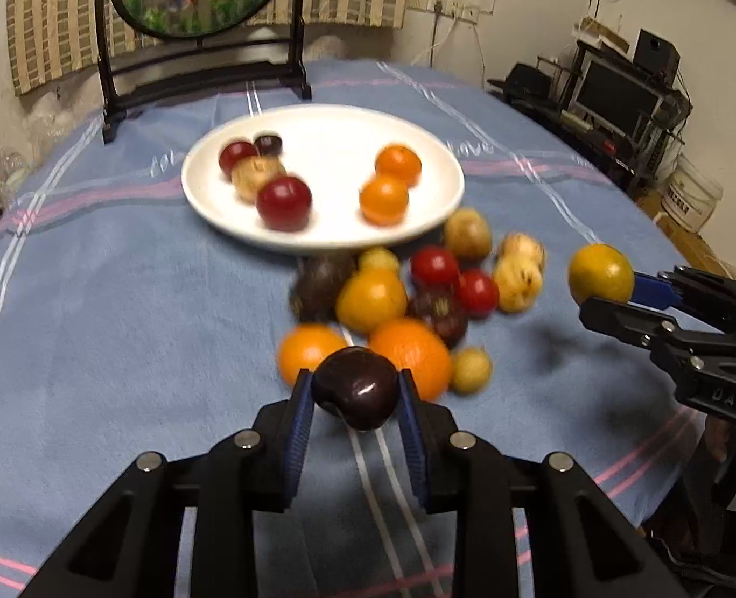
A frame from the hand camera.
Query: Estimate the camera's range to pixel column 420, row 194.
(A) 29.4 centimetres (B) 63.7 centimetres (C) 138.3 centimetres (D) 13.5 centimetres
Result: A
Query: Is it pixel column 495, row 381 or pixel column 321, row 107 that's farther from the camera?
(A) pixel column 495, row 381 (B) pixel column 321, row 107
Result: B
Query: Find the depth of pixel column 151, row 98.
(A) 39.0 centimetres (B) 73.0 centimetres (C) 11.2 centimetres (D) 20.9 centimetres
Result: A
Query: Camera distance of pixel column 305, row 330?
(A) 115.0 centimetres (B) 16.1 centimetres (C) 31.0 centimetres (D) 59.7 centimetres
Result: B
